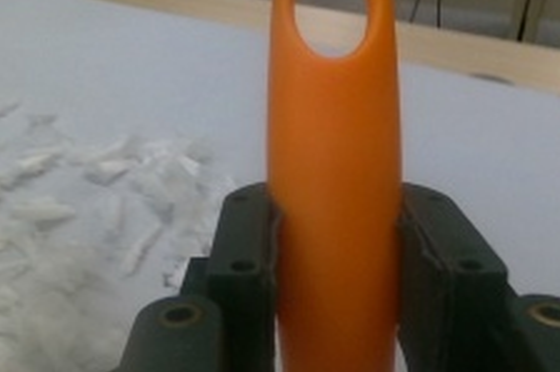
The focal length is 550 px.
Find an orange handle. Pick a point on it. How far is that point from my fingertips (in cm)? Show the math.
Where the fingertips would meet: at (327, 228), depth ≈ 11.2 cm
Orange handle: at (333, 158), depth ≈ 8.1 cm
Ahead = object depth − fingertip depth = 8.1 − 11.2 = -3.1 cm
Right of the fingertips ≈ -0.1 cm
Down from the fingertips ≈ -1.2 cm
Distance = √(ahead² + right² + down²) = √((-3.1)² + (-0.1)² + (-1.2)²) = 3.3 cm
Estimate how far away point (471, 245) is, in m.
0.076
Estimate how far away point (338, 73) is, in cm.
8.3
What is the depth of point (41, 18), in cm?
45.5
